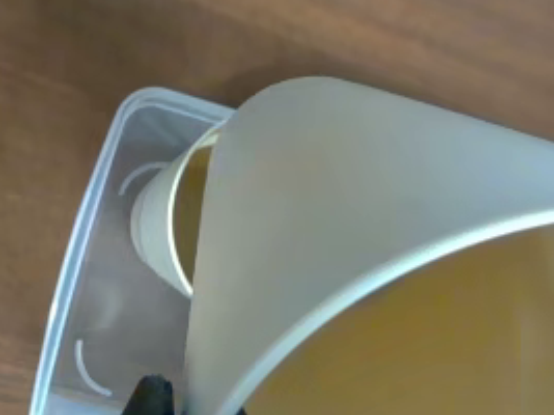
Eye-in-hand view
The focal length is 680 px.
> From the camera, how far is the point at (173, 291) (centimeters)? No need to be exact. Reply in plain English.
42 cm or so.
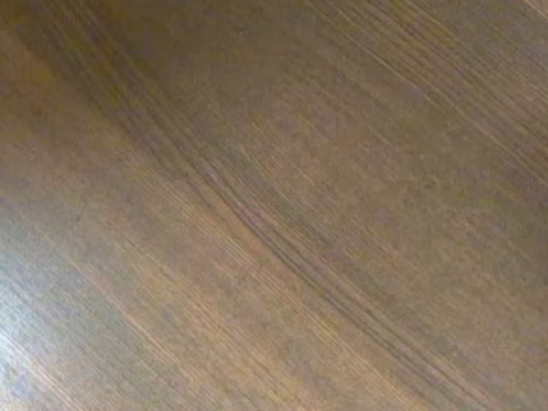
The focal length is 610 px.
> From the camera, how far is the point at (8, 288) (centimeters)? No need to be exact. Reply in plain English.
47 cm or so.
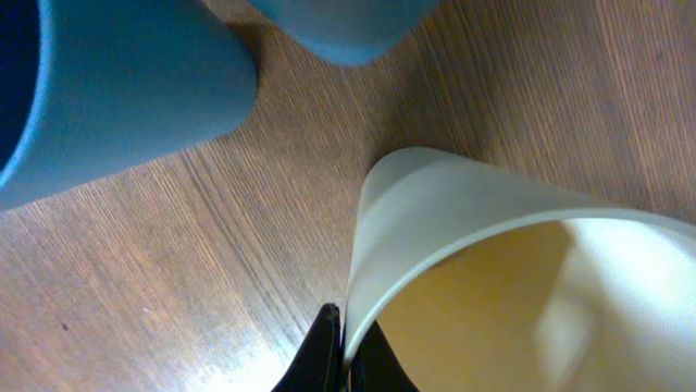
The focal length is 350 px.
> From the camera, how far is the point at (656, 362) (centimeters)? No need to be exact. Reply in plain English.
11 cm or so.
